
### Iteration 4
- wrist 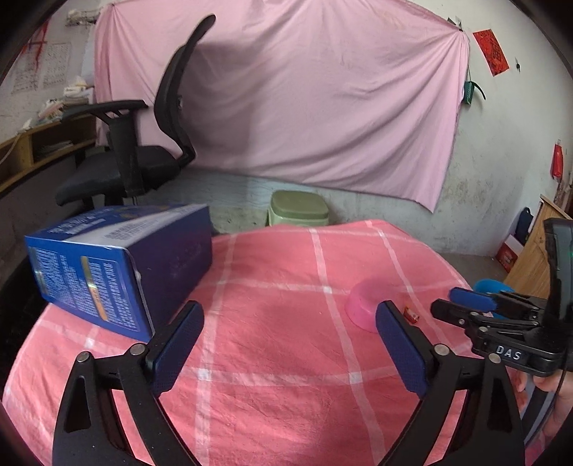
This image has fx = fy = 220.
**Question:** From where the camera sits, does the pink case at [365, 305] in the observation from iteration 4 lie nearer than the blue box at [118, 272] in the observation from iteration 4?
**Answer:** no


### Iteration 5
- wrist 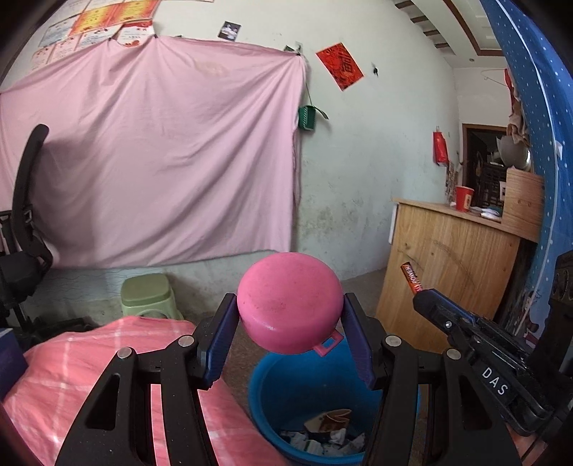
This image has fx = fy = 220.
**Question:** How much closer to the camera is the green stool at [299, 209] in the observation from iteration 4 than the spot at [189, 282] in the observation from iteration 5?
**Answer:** 19.4 cm

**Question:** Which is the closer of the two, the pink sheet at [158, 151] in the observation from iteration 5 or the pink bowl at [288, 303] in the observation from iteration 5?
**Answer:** the pink bowl

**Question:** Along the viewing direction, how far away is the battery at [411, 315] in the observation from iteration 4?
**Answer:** approx. 17.9 cm

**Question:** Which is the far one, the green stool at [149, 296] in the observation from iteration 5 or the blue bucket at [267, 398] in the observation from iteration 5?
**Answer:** the green stool

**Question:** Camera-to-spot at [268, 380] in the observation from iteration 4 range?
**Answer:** approx. 11.8 cm

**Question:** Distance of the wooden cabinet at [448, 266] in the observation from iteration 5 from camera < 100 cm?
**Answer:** yes

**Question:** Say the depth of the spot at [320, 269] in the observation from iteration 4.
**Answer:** approx. 23.0 cm

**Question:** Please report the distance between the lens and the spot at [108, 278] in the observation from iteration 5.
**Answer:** approx. 78.8 cm

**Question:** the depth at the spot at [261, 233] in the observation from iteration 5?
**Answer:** approx. 113.1 cm

